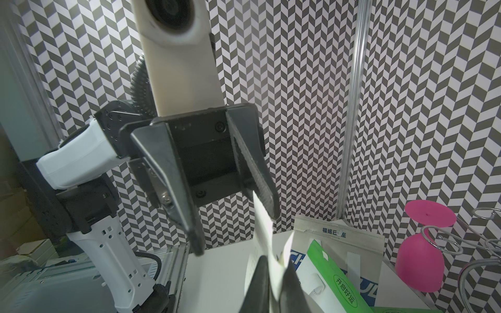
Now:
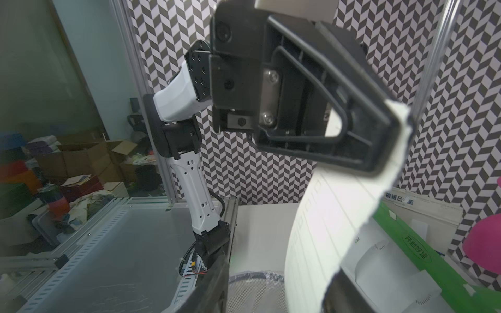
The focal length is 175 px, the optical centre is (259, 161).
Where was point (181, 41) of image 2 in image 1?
[104, 85]
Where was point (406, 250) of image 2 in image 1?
[338, 295]
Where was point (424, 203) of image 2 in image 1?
[355, 235]
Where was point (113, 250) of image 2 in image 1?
out of view
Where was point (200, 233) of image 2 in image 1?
[130, 311]
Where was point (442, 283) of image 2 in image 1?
out of view
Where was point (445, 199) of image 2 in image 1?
[380, 215]
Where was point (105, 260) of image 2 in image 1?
out of view
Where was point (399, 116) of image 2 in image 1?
moved
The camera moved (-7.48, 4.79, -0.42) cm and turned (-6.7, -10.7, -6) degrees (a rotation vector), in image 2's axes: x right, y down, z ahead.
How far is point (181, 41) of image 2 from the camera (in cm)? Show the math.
Same point in image 1: (104, 85)
Lens distortion: small, but non-square pixels can throw off triangulation
Depth by eye ≈ 54.4 cm
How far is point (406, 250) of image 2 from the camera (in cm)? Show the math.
Same point in image 1: (338, 295)
Lens distortion: small, but non-square pixels can throw off triangulation
Depth by eye ≈ 27.2 cm
